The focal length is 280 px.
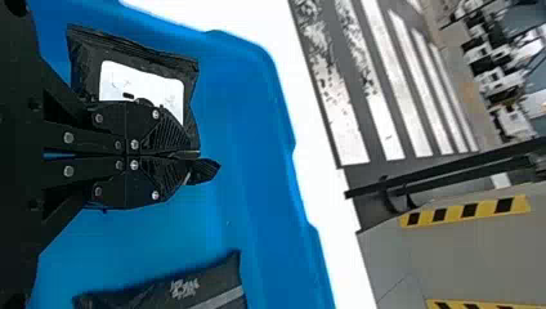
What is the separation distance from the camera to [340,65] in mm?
2352

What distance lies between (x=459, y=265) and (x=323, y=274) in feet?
6.824

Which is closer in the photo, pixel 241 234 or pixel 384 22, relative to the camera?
pixel 241 234

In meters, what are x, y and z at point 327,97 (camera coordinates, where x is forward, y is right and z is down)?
(2.031, 0.369, -0.409)

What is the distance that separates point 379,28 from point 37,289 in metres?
3.875

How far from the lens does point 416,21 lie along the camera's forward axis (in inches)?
199.72

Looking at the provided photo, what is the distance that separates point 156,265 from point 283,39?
15.67 inches

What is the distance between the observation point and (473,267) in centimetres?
180.0

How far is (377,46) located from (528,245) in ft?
7.711

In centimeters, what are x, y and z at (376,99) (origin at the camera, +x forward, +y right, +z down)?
(262.6, 93.9, -50.5)

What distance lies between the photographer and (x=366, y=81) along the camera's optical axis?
8.547 feet

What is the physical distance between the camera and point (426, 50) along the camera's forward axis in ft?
15.884

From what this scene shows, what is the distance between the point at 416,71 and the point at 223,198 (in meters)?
4.339

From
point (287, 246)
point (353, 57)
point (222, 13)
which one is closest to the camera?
point (287, 246)

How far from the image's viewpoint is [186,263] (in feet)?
0.810

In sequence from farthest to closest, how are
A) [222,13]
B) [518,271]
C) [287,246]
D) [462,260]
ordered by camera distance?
1. [462,260]
2. [518,271]
3. [222,13]
4. [287,246]

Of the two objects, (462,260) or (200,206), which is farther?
(462,260)

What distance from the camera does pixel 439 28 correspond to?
6.020 meters

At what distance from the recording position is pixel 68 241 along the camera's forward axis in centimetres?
19.7

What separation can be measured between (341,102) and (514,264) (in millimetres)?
1484

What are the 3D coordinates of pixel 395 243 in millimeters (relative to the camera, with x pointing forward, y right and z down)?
(1993, 853, 650)

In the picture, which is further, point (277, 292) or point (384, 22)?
point (384, 22)

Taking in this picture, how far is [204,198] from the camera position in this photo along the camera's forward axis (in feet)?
0.924
